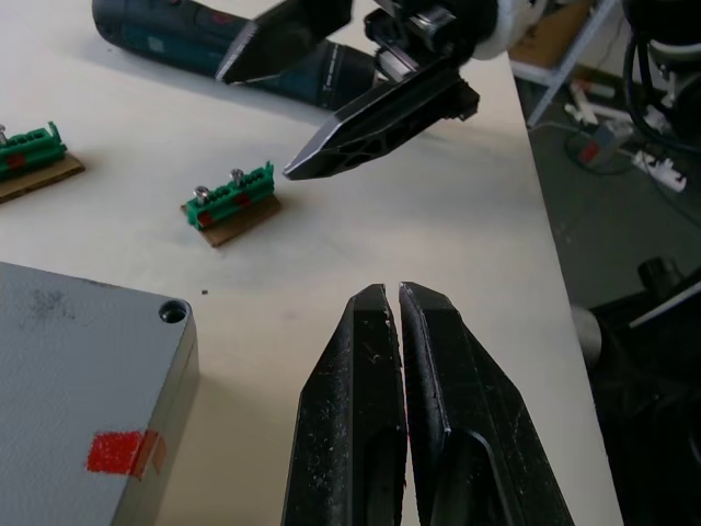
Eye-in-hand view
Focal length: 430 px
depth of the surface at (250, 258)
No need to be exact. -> 0.21 m
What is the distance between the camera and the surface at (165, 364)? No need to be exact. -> 0.12 m
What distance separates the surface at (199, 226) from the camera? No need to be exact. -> 0.21 m
